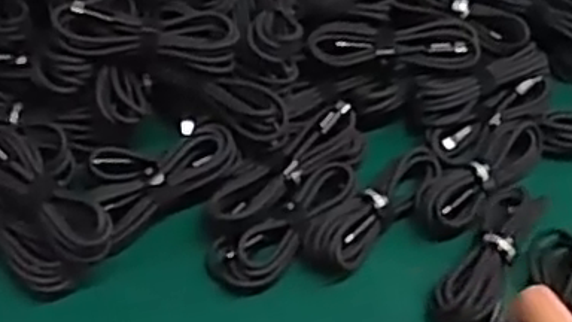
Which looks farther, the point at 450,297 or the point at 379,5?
the point at 379,5

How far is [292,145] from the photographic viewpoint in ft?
1.764

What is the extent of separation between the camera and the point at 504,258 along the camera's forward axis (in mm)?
510

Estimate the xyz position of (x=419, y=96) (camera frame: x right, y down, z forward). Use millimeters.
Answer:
(87, -42, 582)

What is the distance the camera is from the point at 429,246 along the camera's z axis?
1.738ft

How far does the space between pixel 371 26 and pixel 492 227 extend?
169mm

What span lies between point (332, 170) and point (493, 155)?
4.02 inches

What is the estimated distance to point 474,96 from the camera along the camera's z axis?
599 millimetres

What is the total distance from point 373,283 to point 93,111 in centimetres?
20.1

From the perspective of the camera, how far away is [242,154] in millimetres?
539

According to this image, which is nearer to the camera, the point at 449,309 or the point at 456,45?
the point at 449,309

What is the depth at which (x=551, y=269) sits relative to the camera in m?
0.516

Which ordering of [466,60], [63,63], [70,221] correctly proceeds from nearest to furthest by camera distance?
[70,221] < [63,63] < [466,60]

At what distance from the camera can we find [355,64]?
0.590 meters

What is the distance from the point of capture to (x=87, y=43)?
53.5 cm

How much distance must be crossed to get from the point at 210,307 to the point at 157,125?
0.469 ft

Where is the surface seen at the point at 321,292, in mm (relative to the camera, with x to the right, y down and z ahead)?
(20, 75, 499)

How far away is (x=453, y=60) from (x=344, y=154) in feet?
0.336

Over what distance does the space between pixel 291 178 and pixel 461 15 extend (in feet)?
0.645

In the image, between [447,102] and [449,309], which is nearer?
[449,309]

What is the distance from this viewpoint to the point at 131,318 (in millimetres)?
483

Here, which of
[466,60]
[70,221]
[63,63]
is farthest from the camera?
[466,60]

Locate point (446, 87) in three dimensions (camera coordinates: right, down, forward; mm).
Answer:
(106, -49, 590)
